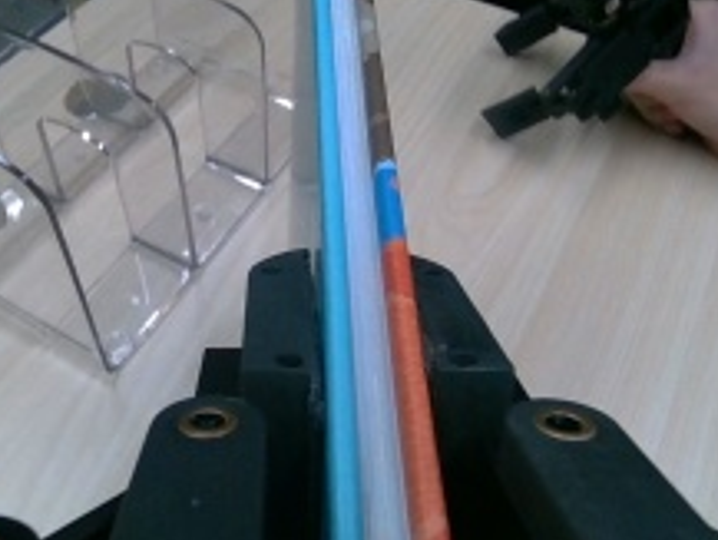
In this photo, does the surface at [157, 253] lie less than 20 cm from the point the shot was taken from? no
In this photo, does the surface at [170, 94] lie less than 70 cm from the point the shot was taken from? yes
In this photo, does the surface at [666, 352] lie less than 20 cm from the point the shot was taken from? no
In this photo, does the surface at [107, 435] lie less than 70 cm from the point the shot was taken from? yes
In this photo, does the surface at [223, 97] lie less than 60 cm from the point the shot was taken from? yes
